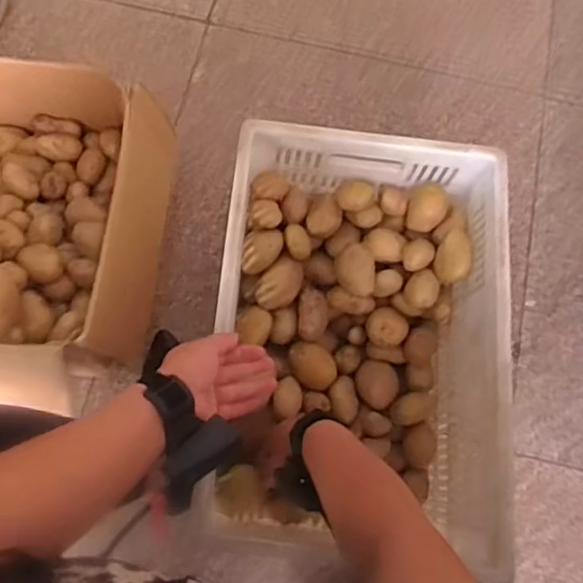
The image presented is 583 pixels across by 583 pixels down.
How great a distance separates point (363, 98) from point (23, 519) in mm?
886

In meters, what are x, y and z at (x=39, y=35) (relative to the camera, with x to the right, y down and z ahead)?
(-0.462, -0.470, 1.083)

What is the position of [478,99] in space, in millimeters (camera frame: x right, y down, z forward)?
(336, -348, 1128)

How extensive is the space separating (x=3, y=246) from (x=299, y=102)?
561 mm

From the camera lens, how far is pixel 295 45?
110.5 centimetres

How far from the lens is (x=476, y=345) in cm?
75.7

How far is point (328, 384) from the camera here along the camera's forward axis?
33.32 inches

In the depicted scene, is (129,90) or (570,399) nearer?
(129,90)

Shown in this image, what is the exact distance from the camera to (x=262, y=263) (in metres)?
0.814

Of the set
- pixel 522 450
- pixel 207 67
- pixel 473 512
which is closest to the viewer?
pixel 473 512

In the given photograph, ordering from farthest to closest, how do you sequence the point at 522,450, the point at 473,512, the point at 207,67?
1. the point at 207,67
2. the point at 522,450
3. the point at 473,512

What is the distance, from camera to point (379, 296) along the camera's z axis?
2.821 feet

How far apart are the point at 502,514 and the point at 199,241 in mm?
587

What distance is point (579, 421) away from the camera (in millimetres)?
987

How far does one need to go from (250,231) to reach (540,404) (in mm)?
532

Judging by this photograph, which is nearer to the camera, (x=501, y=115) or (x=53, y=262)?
(x=53, y=262)

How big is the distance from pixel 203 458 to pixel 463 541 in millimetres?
347

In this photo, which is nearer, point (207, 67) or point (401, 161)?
point (401, 161)

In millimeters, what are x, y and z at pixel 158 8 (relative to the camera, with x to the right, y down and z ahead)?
(-246, -524, 1108)

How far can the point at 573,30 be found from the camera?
3.914 feet

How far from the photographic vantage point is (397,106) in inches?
43.89

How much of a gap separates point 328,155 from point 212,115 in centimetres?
36.4

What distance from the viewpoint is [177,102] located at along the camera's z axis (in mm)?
1057
